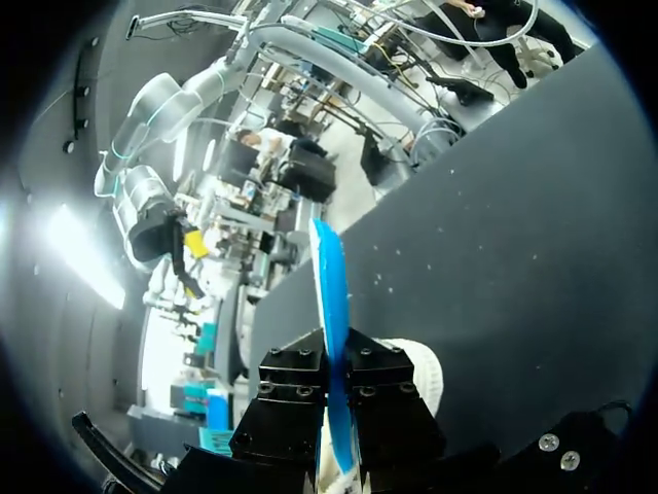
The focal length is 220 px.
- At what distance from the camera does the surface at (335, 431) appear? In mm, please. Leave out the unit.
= 87
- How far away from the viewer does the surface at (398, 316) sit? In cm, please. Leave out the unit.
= 19.8
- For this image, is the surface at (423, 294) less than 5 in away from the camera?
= No.
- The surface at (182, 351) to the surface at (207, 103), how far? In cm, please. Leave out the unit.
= 452.6
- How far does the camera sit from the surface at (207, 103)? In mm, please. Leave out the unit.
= 433
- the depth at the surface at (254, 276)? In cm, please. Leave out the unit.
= 313.3
